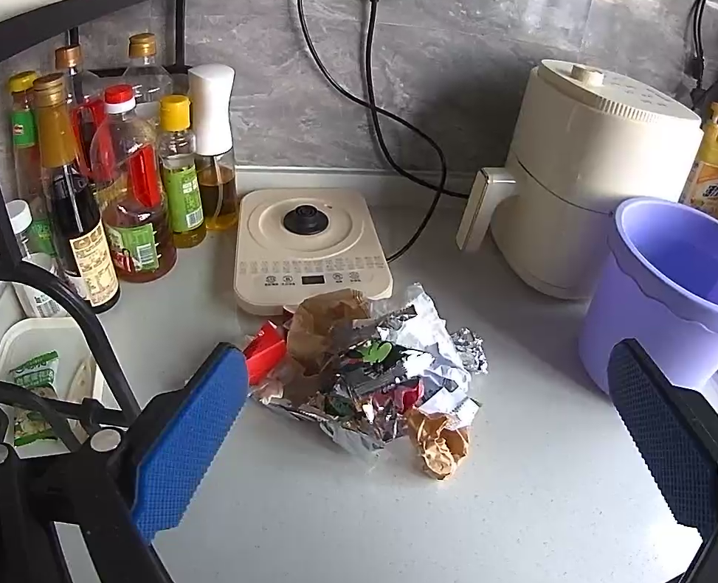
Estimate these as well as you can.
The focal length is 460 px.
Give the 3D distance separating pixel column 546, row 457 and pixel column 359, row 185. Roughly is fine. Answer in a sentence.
Pixel column 546, row 457 and pixel column 359, row 185 sit about 43 cm from each other.
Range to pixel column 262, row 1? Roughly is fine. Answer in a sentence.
Relative to the camera, pixel column 262, row 1 sits at a depth of 45 cm.
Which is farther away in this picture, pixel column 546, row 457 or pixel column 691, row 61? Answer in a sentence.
In terms of distance to the camera, between pixel column 546, row 457 and pixel column 691, row 61 the larger belongs to pixel column 691, row 61.
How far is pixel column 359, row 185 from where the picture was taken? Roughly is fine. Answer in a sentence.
From the viewpoint of this photo, pixel column 359, row 185 is 62 cm away.
